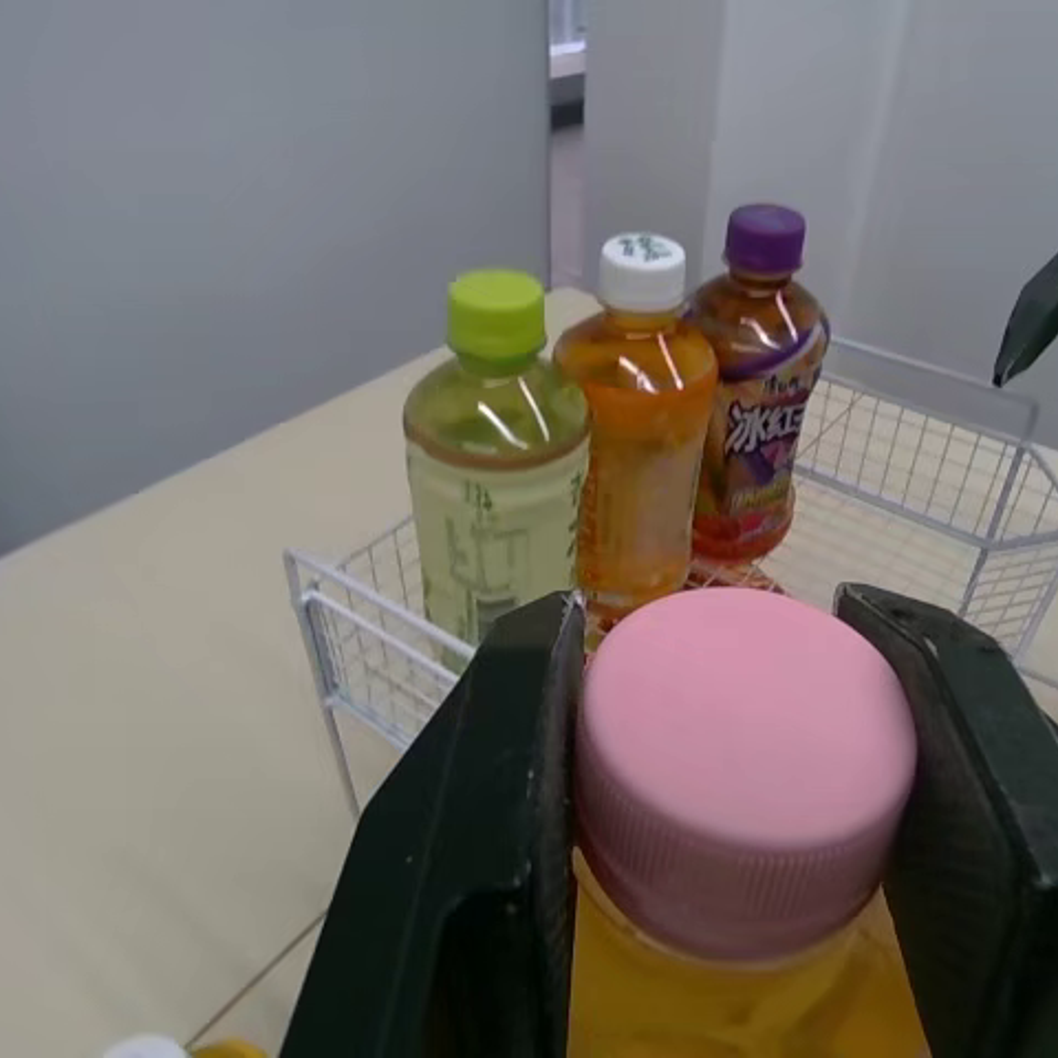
the pink cap at (748,739) physical width:
2.8 cm.
camera-to-pink cap at (748,739) distance:
7.5 cm.
the white cap at (640,263) width estimate:
2.6 cm.
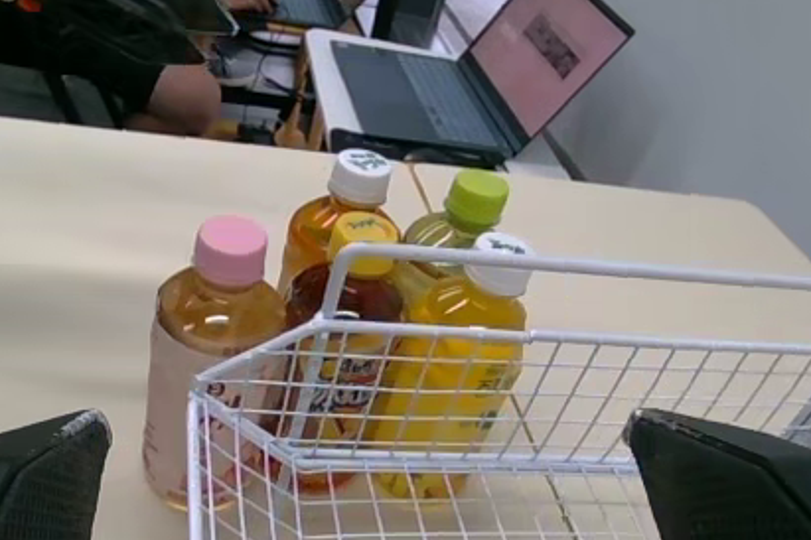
camera-to-white cap at (362,172) distance:
40.1 cm.
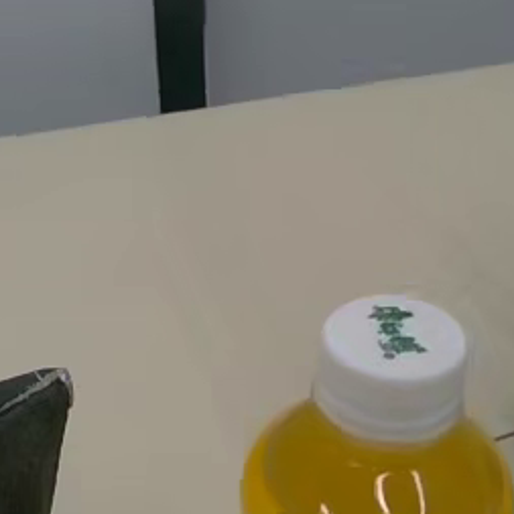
camera-to-white cap distance:
15.6 cm.
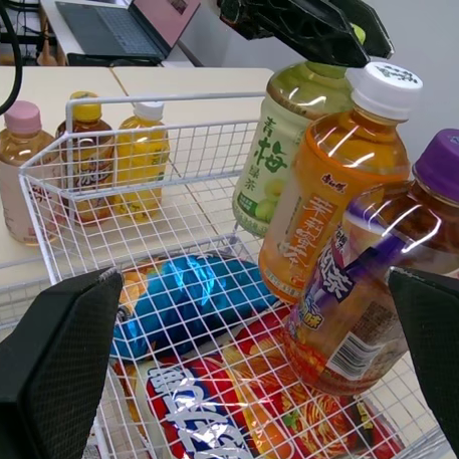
camera-to-white cap at (388,90) distance:
19.3 cm.
